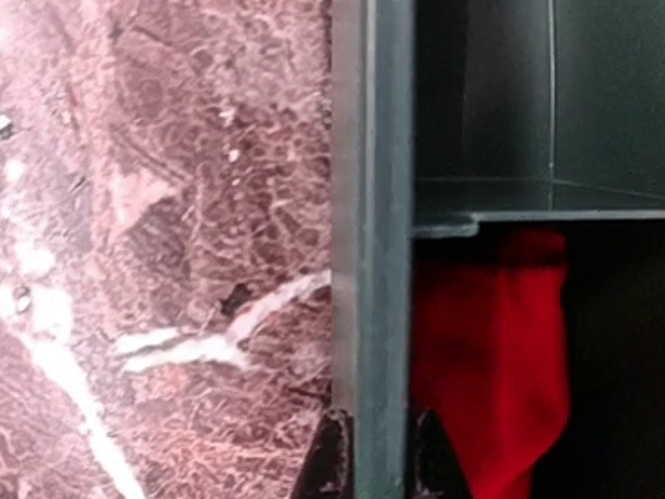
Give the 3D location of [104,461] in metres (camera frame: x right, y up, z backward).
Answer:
(-0.058, -0.054, -0.144)

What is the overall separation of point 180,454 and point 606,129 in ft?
0.413

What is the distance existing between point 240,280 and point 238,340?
0.014 metres

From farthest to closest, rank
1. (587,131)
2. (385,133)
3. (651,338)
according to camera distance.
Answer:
(587,131) → (651,338) → (385,133)

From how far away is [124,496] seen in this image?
0.146 meters

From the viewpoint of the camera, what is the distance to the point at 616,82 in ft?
0.388

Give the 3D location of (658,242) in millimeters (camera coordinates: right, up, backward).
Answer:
(59, 1, -102)

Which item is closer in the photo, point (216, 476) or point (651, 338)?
point (651, 338)

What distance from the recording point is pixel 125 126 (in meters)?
0.132

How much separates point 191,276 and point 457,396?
66 mm

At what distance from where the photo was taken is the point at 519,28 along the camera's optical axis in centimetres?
13.7

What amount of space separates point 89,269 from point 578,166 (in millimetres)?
114

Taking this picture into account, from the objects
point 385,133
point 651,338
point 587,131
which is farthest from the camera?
point 587,131

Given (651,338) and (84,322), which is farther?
(84,322)

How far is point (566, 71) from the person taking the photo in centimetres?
13.5

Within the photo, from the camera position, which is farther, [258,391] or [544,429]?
[258,391]

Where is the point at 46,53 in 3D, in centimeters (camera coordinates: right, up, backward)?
(-6.6, 4.4, -12.6)

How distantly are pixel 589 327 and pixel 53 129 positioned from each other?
0.127 metres

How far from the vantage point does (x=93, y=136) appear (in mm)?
131

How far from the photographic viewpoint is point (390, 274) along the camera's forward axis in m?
0.057

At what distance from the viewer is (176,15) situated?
0.129 meters

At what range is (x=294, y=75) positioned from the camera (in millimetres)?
136
